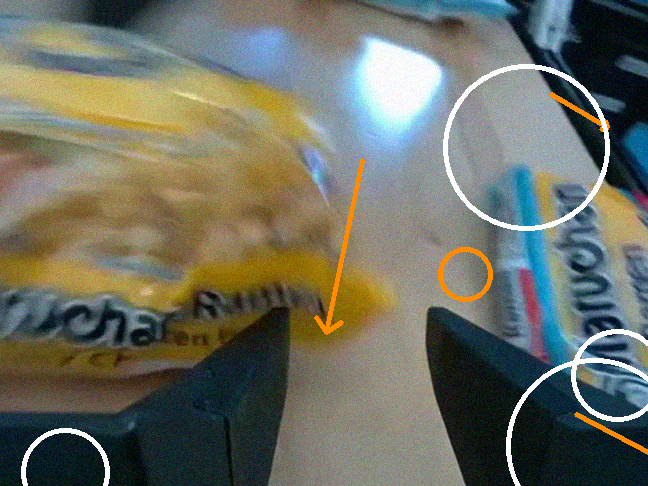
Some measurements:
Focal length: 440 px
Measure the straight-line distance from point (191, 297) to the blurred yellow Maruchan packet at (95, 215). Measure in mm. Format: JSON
{"answer_mm": 31}

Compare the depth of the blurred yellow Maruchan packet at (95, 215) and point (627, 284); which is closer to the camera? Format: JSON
{"answer": "blurred yellow Maruchan packet at (95, 215)"}

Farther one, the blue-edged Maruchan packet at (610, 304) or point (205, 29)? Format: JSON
{"answer": "point (205, 29)"}

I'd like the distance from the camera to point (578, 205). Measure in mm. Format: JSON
{"answer_mm": 168}

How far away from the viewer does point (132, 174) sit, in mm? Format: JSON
{"answer_mm": 108}

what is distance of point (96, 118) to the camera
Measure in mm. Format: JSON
{"answer_mm": 114}

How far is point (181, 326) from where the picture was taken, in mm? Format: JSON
{"answer_mm": 108}

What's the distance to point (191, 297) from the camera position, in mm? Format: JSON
{"answer_mm": 109}

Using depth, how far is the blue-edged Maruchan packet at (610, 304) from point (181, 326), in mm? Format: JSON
{"answer_mm": 133}

